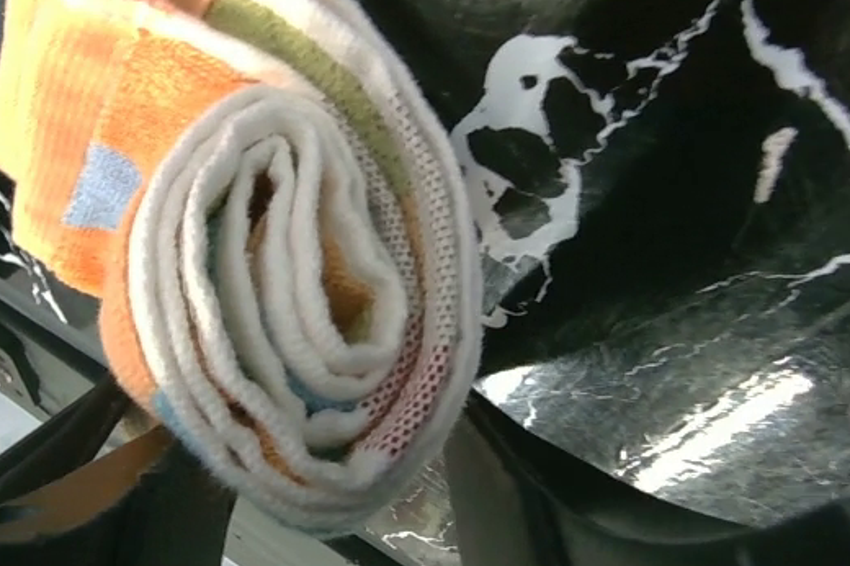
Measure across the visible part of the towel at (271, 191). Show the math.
Physical size ~ 5.6 cm
Opposite edges: (100, 317), (416, 87)
Size in pixels = sqrt((416 - 100)**2 + (317 - 87)**2) = 391 px
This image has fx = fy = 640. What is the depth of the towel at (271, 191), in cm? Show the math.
Depth = focal length * physical size / size in pixels = 640 * 5.6 / 391 = 9.2 cm
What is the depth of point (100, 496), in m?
0.081
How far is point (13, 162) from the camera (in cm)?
14.8
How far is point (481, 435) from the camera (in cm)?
10.8
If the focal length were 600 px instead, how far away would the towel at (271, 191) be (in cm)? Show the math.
Depth = focal length * physical size / size in pixels = 600 * 5.6 / 391 = 8.6 cm
